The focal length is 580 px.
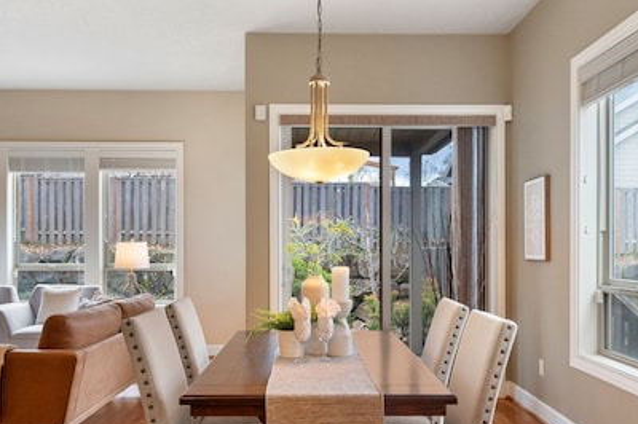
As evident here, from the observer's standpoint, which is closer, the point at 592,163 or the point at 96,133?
the point at 592,163

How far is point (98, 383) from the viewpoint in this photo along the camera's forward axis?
11.7ft

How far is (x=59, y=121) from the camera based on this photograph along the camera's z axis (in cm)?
665

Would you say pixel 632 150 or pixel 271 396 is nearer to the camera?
pixel 271 396

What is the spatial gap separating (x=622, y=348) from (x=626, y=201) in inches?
32.5

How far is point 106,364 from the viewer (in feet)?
12.1

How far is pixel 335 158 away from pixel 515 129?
2614mm

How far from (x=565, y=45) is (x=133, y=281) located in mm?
4740

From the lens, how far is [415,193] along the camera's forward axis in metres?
4.98

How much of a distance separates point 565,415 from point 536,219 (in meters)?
1.35

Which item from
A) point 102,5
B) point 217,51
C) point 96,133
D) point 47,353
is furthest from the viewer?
point 96,133

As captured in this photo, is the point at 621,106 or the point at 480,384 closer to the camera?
the point at 480,384

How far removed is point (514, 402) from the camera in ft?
14.8

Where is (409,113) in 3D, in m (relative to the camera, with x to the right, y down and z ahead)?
(0.73, -0.79, 4.81)

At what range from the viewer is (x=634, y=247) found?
3.14m

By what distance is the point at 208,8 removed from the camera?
4.43m

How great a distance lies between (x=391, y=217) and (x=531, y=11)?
187cm

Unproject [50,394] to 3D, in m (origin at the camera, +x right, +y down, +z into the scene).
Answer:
(-1.48, 1.01, 3.13)

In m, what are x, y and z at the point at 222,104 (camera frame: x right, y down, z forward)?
(-1.09, -1.21, 6.72)

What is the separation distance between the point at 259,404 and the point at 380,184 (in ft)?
11.0

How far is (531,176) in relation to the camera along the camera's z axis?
4335mm

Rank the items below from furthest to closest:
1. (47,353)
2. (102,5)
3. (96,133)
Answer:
(96,133) → (102,5) → (47,353)

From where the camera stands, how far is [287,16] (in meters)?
4.54
